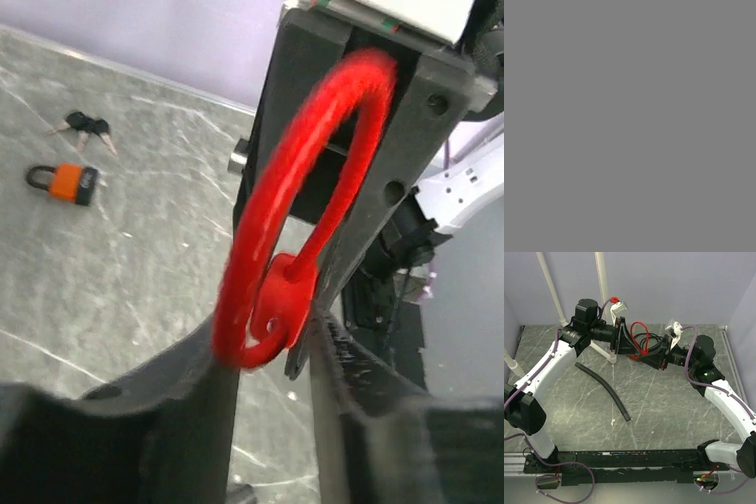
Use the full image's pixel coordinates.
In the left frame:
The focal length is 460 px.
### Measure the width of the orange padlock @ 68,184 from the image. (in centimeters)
about 4.2 centimeters

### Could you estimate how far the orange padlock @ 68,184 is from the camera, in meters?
about 0.501 meters

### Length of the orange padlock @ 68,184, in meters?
about 0.078 meters

